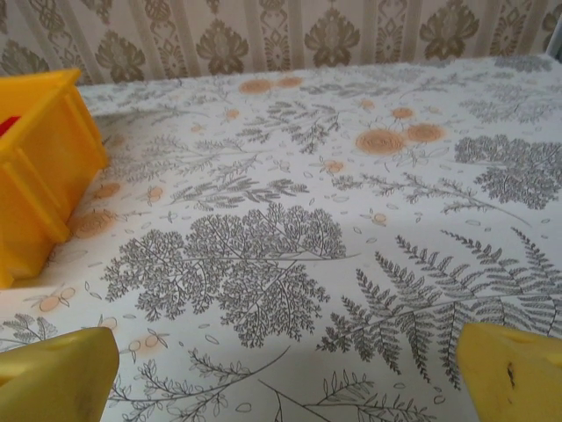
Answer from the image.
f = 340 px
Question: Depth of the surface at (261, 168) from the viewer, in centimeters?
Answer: ~29 centimeters.

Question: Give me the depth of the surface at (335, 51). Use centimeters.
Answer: ~44 centimeters.

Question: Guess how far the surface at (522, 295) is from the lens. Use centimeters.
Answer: ~18 centimeters.

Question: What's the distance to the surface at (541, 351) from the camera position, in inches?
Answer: ~3 inches.

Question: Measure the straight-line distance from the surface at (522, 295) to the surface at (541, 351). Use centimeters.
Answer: ~13 centimeters.

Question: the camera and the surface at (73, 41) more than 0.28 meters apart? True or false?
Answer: True.

